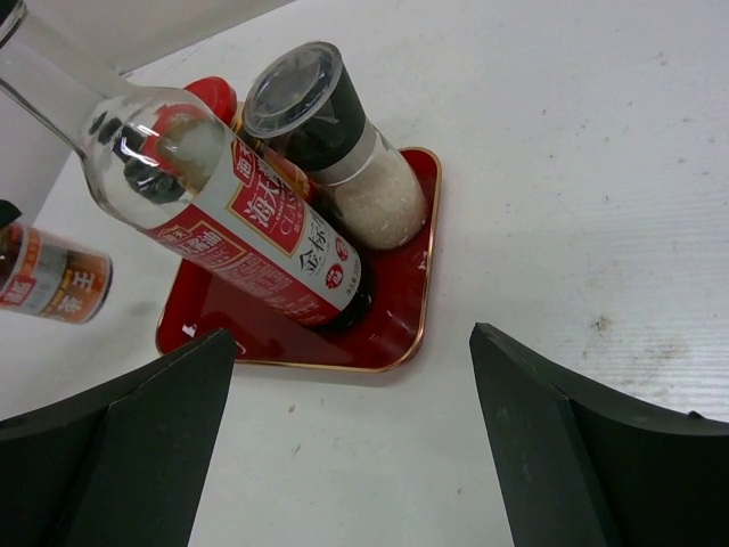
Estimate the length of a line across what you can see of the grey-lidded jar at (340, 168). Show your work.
Real span ≈ 13.5 cm
Opposite edges: (275, 61), (389, 248)
Apparent span = √((389 − 275)² + (248 − 61)²) = 219 px
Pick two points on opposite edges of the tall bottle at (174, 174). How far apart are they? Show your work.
Real span ≈ 5.9 cm
Opposite edges: (142, 232), (210, 113)
Apparent span = √((210 − 142)² + (232 − 113)²) = 137 px
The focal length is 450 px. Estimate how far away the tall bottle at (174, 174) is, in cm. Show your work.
Distance from the camera = focal length × real span / apparent span = 450 × 5.9 / 137 = 19.4 cm
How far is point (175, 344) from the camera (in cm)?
37.6
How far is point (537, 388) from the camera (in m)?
0.092
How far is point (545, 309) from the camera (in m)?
0.256
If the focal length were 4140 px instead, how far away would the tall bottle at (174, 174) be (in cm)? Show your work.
Distance from the camera = focal length × real span / apparent span = 4140 × 5.9 / 137 = 178.3 cm
